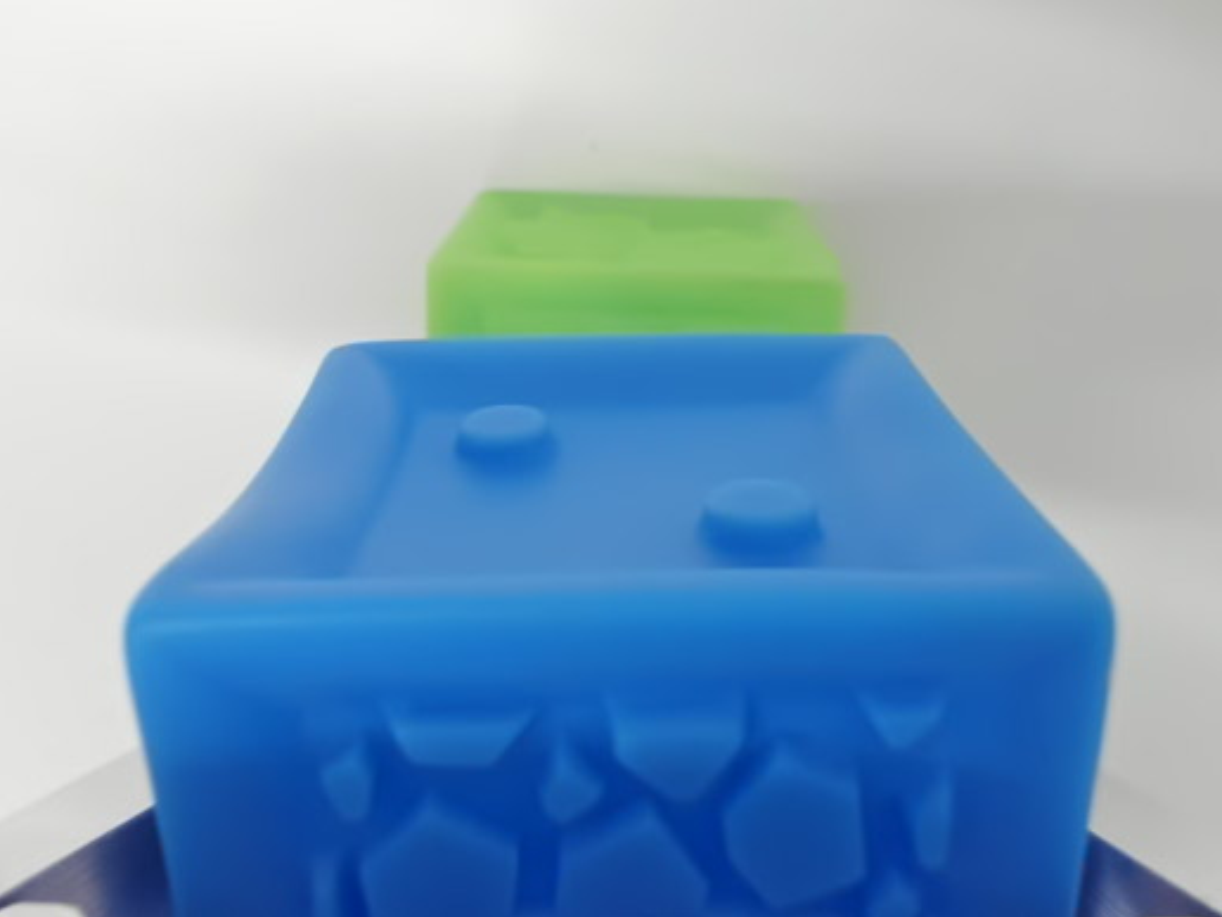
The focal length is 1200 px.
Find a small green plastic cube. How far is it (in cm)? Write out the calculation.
Location: (536, 261)
Edges: (432, 264), (837, 264)
Size in pixels = 837 − 432 = 405 px
Actual size ≈ 5.5 cm
Depth = focal length × actual size ÷ size in pixels = 1200 × 5.5 ÷ 405 = 16.3 cm
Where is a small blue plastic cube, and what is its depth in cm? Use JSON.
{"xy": [583, 631], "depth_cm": 6.9}
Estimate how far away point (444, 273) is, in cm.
15.4
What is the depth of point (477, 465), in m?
0.088
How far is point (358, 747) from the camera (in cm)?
7.1
